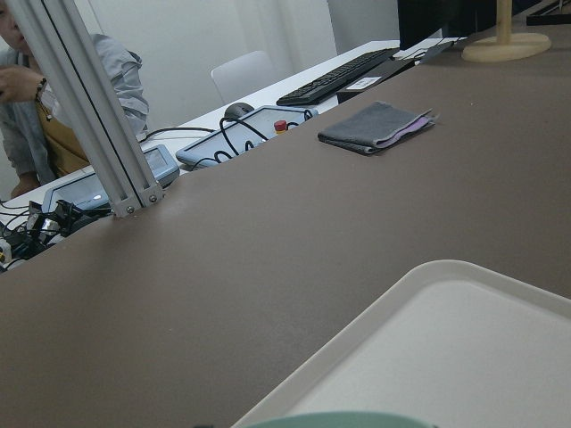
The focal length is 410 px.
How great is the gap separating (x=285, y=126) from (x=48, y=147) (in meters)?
0.87

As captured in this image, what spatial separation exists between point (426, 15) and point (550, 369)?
0.84 meters

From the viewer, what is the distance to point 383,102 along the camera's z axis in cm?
65.1

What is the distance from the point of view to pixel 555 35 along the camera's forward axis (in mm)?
787

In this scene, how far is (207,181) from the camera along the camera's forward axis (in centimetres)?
59.4

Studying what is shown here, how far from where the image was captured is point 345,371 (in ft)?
0.88

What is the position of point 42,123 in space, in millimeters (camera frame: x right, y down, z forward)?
(-745, -285, 1266)

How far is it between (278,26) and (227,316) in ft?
8.16

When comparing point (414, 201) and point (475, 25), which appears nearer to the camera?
point (414, 201)

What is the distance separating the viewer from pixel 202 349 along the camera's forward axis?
0.32 metres

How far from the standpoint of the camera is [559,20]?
84.3cm

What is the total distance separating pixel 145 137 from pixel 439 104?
89.5cm

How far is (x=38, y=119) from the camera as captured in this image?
1.27 m

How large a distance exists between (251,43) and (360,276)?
102.93 inches

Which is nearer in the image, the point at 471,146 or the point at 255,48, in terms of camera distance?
the point at 471,146

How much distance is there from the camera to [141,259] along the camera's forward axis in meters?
0.46

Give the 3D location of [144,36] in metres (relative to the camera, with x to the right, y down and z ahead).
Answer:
(-0.800, -1.019, 2.338)

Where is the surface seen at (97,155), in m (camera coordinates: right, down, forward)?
(-0.233, -0.076, 0.514)

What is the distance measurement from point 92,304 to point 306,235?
22.0cm

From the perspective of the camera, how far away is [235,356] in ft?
1.00

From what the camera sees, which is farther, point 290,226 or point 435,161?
point 435,161

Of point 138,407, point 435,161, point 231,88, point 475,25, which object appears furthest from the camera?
point 231,88

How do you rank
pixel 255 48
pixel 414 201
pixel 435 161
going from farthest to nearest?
pixel 255 48 > pixel 435 161 > pixel 414 201
